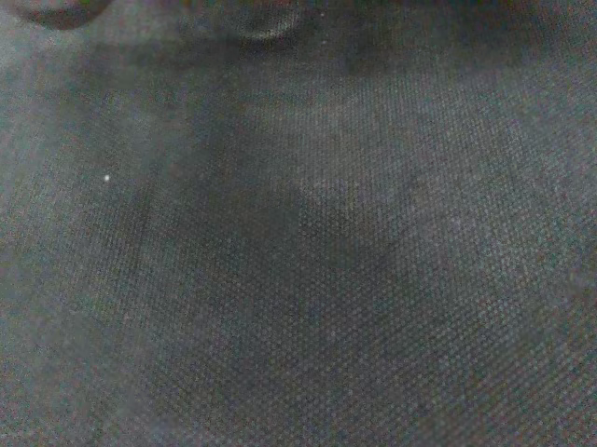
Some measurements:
Query: Compute the depth of the point at (x=350, y=420) in camera coordinates. Use a full sentence.
Result: From the viewpoint of this photo, the point at (x=350, y=420) is 7.6 cm away.
Query: distance the point at (x=475, y=304) and the point at (x=121, y=306)
Use a full sentence.
Result: A string stretched from the point at (x=475, y=304) to the point at (x=121, y=306) would measure 5.3 cm.
Query: Let me know the depth of the point at (x=477, y=304). Use a full sentence.
Result: Judging by eye, the point at (x=477, y=304) is 8.4 cm from the camera.
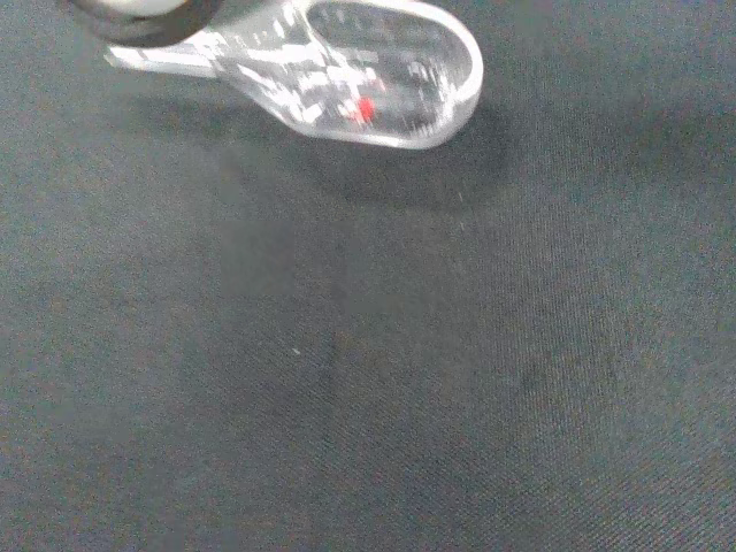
Query: Compute the depth of the point at (x=4, y=491) in camera coordinates. Use a full sentence.
Result: From the viewpoint of this photo, the point at (x=4, y=491) is 14.8 cm away.
Query: distance the point at (x=4, y=491) and the point at (x=213, y=480)
Use a full sentence.
Result: A string stretched from the point at (x=4, y=491) to the point at (x=213, y=480) would measure 4.4 cm.
Query: Let me know the depth of the point at (x=213, y=480). Use a full sentence.
Result: Judging by eye, the point at (x=213, y=480) is 14.5 cm from the camera.
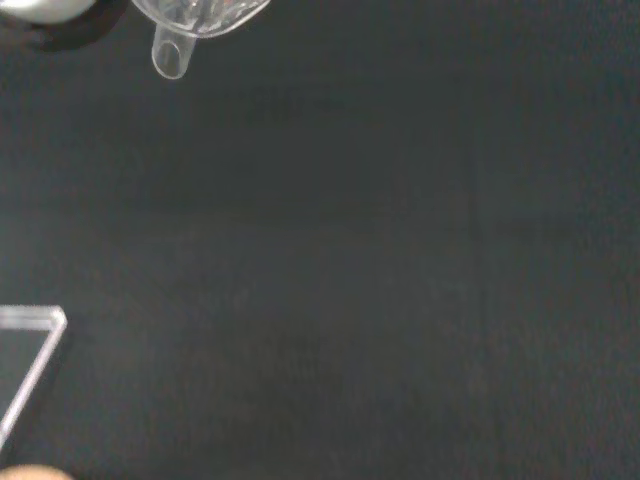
Query: Compute the depth of the point at (x=471, y=430) in camera coordinates. Use a full sentence.
Result: From the viewpoint of this photo, the point at (x=471, y=430) is 27.7 cm away.
Query: distance the point at (x=295, y=239) and the point at (x=24, y=289)
Use a full sentence.
Result: A string stretched from the point at (x=295, y=239) to the point at (x=24, y=289) would measure 16.9 cm.
Query: Let me know the depth of the point at (x=518, y=93). Use a full sentence.
Result: Judging by eye, the point at (x=518, y=93) is 46.5 cm from the camera.
